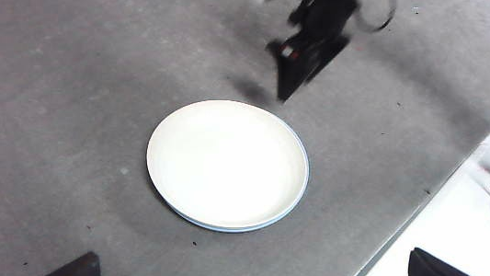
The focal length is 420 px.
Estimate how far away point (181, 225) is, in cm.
50.1
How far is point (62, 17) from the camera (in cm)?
69.2
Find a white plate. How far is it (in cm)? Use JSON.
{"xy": [228, 164], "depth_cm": 55.8}
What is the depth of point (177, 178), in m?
0.536
